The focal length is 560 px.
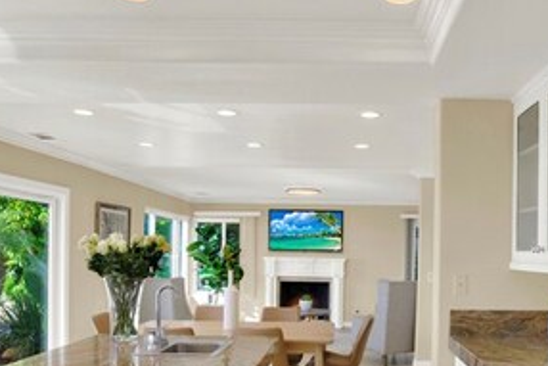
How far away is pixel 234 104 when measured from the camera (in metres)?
3.29

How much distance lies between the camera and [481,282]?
275 centimetres

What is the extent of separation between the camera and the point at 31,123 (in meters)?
4.43

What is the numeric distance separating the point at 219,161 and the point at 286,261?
4.49 meters

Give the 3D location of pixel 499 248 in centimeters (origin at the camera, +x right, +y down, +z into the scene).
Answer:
(118, 34, 276)

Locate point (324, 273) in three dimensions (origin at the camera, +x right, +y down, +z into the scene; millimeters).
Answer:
(928, 1611, 9733)

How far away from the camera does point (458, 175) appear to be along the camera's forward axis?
2.84 metres

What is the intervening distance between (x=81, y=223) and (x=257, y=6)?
13.8ft

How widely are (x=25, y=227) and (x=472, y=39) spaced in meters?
4.34

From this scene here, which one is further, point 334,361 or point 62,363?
point 334,361

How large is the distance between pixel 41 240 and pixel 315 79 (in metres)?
3.73

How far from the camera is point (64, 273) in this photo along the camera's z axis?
5.51m

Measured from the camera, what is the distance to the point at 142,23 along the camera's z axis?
8.49 feet

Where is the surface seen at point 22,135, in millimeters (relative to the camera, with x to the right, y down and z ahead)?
(-1925, -330, 4834)

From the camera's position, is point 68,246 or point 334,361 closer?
point 334,361

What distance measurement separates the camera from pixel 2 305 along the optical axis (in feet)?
15.7

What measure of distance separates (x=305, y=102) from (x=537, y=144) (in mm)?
1231

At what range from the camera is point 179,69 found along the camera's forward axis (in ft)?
8.94

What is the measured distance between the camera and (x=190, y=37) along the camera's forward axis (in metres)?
2.57

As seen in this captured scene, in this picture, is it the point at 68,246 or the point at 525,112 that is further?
the point at 68,246

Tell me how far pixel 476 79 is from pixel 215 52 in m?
1.18

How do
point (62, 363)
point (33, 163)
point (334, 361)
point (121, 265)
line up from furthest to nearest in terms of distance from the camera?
point (33, 163)
point (334, 361)
point (121, 265)
point (62, 363)

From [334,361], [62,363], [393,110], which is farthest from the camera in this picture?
[334,361]
